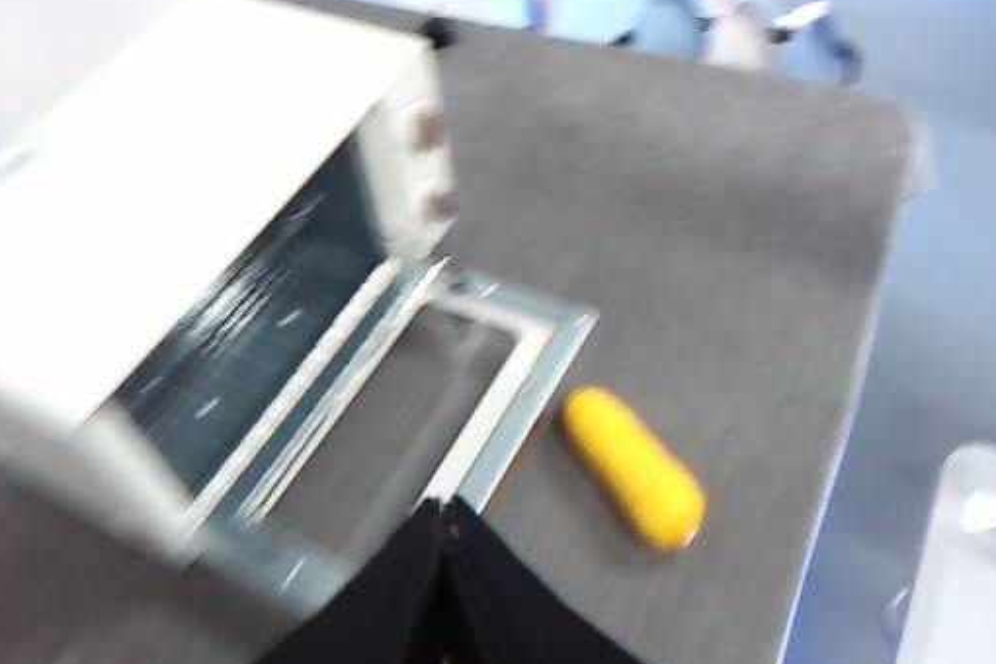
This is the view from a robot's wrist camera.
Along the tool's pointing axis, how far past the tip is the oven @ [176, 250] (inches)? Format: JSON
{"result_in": 15.7}

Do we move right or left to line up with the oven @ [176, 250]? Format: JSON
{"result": "left"}

